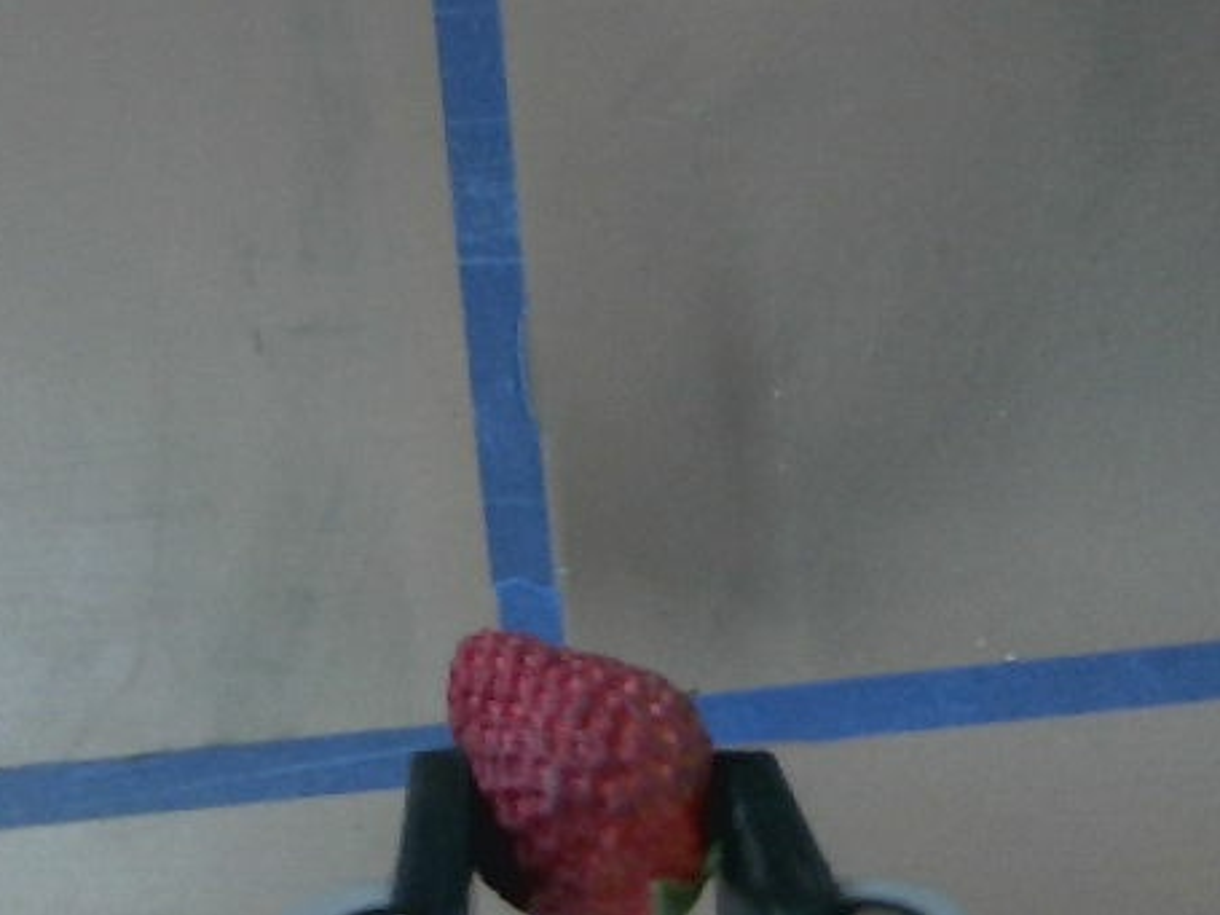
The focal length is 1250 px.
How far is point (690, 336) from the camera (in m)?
0.19
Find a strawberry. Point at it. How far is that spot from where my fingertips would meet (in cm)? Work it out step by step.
Where the fingertips would meet: pixel (594, 831), depth ≈ 16.0 cm
Strawberry: pixel (588, 752), depth ≈ 13.7 cm
Forward = object depth − fingertip depth = 13.7 − 16.0 = -2.3 cm
Right of the fingertips ≈ -0.2 cm
Down from the fingertips ≈ -1.7 cm
Total distance = √(forward² + right² + down²) = √((-2.3)² + (-0.2)² + (-1.7)²) = 2.9 cm
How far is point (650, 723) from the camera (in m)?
0.14
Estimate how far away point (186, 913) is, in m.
0.20
